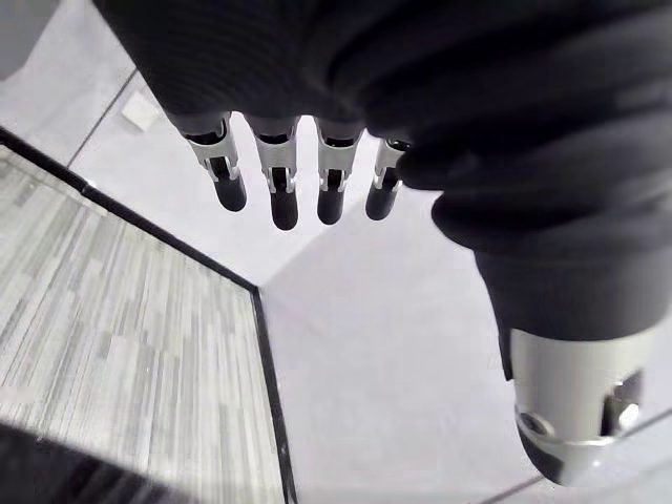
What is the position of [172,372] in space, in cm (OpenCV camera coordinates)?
(-44.8, 28.8, 82.9)

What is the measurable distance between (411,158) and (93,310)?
3.096 feet

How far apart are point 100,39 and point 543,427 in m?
1.228

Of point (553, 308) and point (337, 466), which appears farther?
point (337, 466)

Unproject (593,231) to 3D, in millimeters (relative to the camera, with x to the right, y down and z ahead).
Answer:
(52, -6, 66)

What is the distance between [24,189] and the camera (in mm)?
821

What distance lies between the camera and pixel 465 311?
898 mm

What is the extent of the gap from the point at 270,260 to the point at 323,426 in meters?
0.726

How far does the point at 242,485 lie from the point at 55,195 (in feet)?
3.067

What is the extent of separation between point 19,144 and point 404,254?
48.30 inches

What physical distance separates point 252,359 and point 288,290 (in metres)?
0.405

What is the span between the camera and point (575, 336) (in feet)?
0.324

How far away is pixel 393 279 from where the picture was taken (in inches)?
43.95

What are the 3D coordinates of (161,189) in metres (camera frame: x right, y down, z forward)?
(-0.637, -0.252, 1.104)

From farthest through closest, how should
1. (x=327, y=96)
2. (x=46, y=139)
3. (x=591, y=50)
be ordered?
1. (x=46, y=139)
2. (x=327, y=96)
3. (x=591, y=50)

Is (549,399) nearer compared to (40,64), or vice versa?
(549,399)

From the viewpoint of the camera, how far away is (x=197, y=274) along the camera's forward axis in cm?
117.5

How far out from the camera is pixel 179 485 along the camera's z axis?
0.663 metres

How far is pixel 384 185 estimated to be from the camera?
0.153m

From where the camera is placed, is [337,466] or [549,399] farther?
[337,466]

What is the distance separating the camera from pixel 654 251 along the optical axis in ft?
0.267

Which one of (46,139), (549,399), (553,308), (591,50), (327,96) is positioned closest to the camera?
(591,50)

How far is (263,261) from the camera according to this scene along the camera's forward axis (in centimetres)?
140.4
